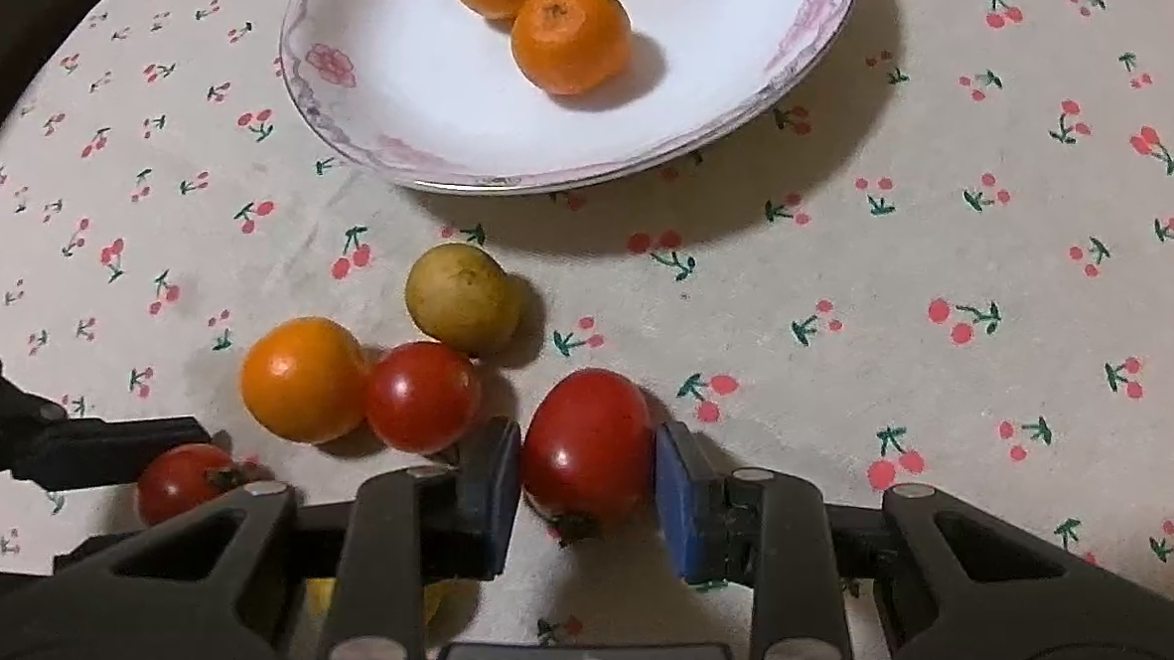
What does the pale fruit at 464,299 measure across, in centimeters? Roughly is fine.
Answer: 3 centimeters
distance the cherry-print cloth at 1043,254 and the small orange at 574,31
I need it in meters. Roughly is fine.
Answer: 0.14 meters
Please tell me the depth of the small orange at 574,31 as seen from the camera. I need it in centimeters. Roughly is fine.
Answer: 20 centimeters
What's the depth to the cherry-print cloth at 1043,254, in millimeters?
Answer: 173 millimeters
